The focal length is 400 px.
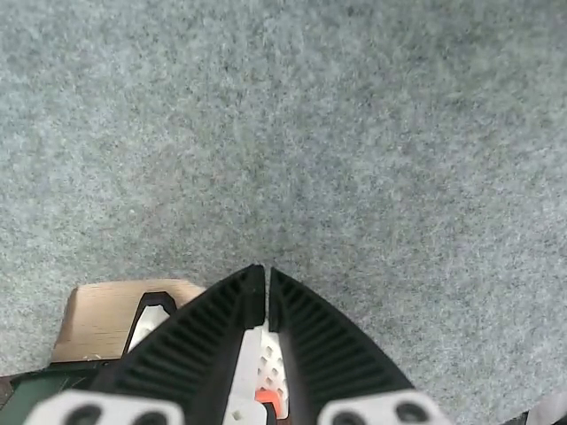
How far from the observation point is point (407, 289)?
0.219m

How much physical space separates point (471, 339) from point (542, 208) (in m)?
0.085

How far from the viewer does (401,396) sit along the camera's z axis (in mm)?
78

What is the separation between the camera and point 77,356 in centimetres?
25.8

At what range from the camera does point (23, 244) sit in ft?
0.722

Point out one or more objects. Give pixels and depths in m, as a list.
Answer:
- tan board (106, 320): 0.244 m

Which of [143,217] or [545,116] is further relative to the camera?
[143,217]

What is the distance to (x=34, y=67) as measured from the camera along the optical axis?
7.04 inches

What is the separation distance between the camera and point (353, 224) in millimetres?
204

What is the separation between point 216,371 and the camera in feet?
0.297

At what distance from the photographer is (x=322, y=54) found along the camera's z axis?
0.558 feet

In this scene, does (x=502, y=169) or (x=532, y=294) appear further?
(x=532, y=294)

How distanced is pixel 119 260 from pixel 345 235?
125 millimetres

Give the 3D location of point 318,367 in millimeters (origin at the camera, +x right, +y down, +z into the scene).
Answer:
(6, 35, 90)

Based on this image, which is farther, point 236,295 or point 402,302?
point 402,302

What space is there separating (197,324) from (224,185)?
105mm

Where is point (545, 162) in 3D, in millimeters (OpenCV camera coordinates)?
(118, -24, 187)

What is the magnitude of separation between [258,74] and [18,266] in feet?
0.571
